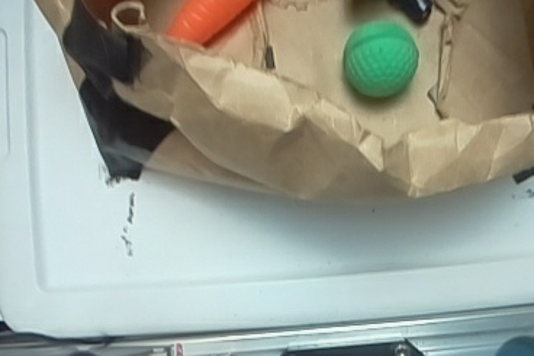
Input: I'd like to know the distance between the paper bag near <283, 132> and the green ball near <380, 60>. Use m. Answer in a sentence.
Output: Between the paper bag near <283, 132> and the green ball near <380, 60>, the distance is 0.102 m.
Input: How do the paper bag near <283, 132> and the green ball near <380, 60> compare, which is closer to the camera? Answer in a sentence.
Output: Between the paper bag near <283, 132> and the green ball near <380, 60>, the one that comes first in depth is the paper bag.
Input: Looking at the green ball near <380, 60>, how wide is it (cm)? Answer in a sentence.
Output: The real-world width of the green ball near <380, 60> is close to 3.9 cm.
